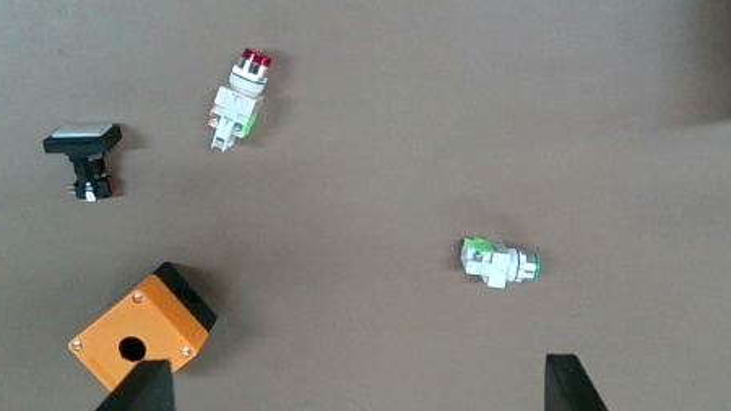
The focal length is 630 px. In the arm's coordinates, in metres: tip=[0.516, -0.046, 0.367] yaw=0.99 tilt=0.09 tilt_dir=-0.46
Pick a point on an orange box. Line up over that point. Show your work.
Orange box: at (161, 320)
Spot straight below the gripper: (386, 130)
Error right in the picture: about -0.178 m
Error up in the picture: about -0.135 m
Picture right, in the arm's axes = (cos(yaw), sin(yaw)) = (cos(0.99), sin(0.99)) = (0.549, 0.836)
Picture up, in the arm's axes = (-sin(yaw), cos(yaw)) = (-0.836, 0.549)
Move = error right * picture right + error up * picture up = -0.178 * (0.549, 0.836) + (-0.135) * (-0.836, 0.549) = (0.015, -0.223) m
Goal = tip + move = (0.516, -0.046) + (0.015, -0.223) = (0.531, -0.269) m
Distance to move = sqrt(0.015^2 + (-0.223)^2) = 0.224 m
Already lined up (within 0.02 m)? 0.224 >= 0.02, so no
